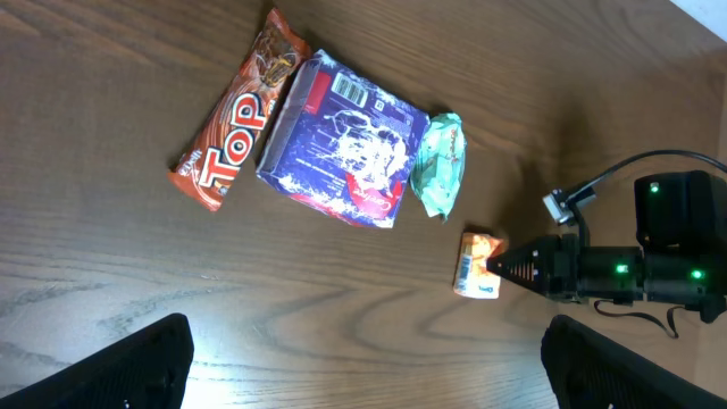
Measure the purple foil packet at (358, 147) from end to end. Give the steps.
Physical size ~ 12.7 cm
Edges: (281, 113), (410, 170)
Size in pixels = sqrt((410 - 281)**2 + (170 - 113)**2) = 141 px
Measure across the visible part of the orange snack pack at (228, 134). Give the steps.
Physical size ~ 17.1 cm
Edges: (190, 196), (292, 32)
Size in pixels = sqrt((292 - 190)**2 + (196 - 32)**2) = 193 px
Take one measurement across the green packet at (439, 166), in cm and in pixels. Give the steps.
Physical size ~ 10.5 cm
Edges: (426, 208), (457, 115)
Size in pixels = sqrt((457 - 426)**2 + (208 - 115)**2) = 98 px
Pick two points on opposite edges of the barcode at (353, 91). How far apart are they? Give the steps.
Physical size ~ 3.0 cm
Edges: (334, 81), (364, 98)
Size in pixels = sqrt((364 - 334)**2 + (98 - 81)**2) = 34 px
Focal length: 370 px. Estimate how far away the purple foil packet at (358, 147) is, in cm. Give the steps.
Distance from the camera = focal length * physical size / size in pixels = 370 * 12.7 / 141 = 33.3 cm
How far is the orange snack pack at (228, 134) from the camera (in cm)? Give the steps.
Distance from the camera = focal length * physical size / size in pixels = 370 * 17.1 / 193 = 32.8 cm
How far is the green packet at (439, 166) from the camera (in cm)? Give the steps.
Distance from the camera = focal length * physical size / size in pixels = 370 * 10.5 / 98 = 39.6 cm
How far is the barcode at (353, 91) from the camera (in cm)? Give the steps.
Distance from the camera = focal length * physical size / size in pixels = 370 * 3.0 / 34 = 32.6 cm
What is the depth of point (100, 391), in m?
0.066
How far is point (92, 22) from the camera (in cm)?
28.2
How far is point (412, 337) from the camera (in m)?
0.433
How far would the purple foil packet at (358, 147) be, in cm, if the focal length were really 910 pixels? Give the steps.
Distance from the camera = focal length * physical size / size in pixels = 910 * 12.7 / 141 = 82.0 cm
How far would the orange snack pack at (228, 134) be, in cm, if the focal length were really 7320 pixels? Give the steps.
Distance from the camera = focal length * physical size / size in pixels = 7320 * 17.1 / 193 = 648.6 cm
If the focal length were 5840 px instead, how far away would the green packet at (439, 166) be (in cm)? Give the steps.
Distance from the camera = focal length * physical size / size in pixels = 5840 * 10.5 / 98 = 625.7 cm
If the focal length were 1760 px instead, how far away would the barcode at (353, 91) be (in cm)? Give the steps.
Distance from the camera = focal length * physical size / size in pixels = 1760 * 3.0 / 34 = 155.3 cm
